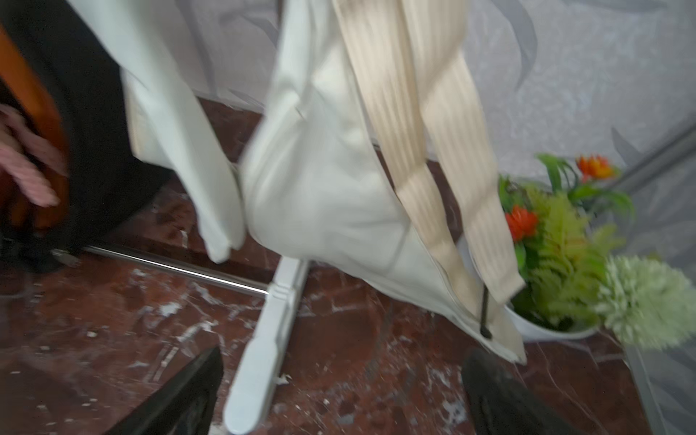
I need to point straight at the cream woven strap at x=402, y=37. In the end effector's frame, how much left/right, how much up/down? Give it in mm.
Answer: 25 millimetres right and 106 millimetres up.
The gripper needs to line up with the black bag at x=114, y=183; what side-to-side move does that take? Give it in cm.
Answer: 26.6 centimetres left.
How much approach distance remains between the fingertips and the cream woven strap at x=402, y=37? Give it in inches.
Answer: 2.4 inches.
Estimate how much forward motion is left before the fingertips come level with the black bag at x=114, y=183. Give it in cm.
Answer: 20.8 centimetres.
